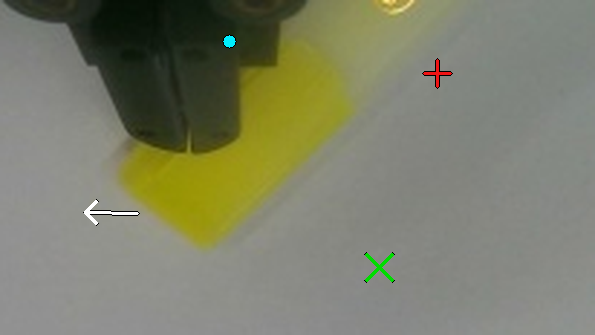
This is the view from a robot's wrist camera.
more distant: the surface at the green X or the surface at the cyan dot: The surface at the green X.
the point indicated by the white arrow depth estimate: 5 inches.
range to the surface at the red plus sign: 5 inches.
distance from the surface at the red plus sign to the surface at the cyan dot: 2 inches.
